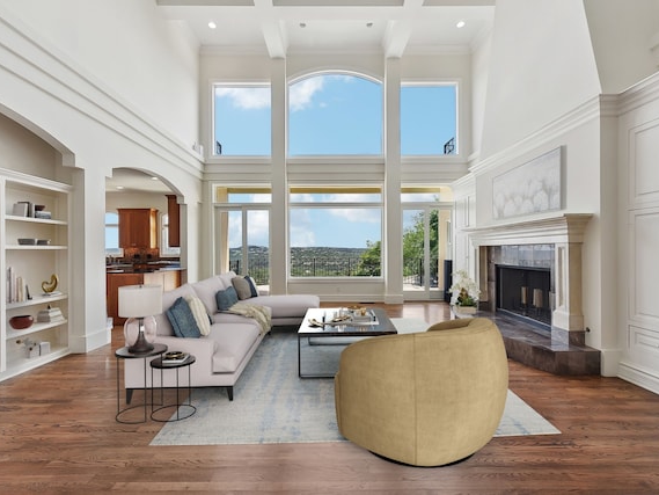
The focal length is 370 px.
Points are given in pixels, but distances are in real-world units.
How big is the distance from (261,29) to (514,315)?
7.25 meters

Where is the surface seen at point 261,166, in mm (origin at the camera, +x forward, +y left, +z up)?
(8563, 1554, 1852)

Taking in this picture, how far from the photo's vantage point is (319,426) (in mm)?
2589

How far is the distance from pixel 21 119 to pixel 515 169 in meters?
5.61

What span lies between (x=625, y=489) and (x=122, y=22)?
23.4ft

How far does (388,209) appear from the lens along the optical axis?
8182 millimetres

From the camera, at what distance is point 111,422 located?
2.71 m

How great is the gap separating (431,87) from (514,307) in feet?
18.8

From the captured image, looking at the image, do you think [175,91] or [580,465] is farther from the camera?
[175,91]

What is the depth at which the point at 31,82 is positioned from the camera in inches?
145

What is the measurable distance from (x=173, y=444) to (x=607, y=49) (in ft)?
16.4

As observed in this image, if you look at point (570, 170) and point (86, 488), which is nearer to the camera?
point (86, 488)

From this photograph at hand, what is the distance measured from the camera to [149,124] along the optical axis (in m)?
5.90

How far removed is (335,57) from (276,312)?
622 cm

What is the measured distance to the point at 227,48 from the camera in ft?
27.7

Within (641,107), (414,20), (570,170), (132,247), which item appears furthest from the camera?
(132,247)

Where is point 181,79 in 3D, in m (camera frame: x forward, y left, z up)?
(7.44, 2.92, 3.32)

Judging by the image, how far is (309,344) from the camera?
4656mm

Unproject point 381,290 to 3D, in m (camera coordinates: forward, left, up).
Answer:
(8.58, -1.21, -0.99)

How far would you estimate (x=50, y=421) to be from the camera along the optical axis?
2.74 m

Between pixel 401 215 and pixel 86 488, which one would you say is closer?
pixel 86 488

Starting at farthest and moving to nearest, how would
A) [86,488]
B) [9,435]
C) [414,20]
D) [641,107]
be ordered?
[414,20]
[641,107]
[9,435]
[86,488]

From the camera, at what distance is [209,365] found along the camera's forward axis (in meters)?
2.98
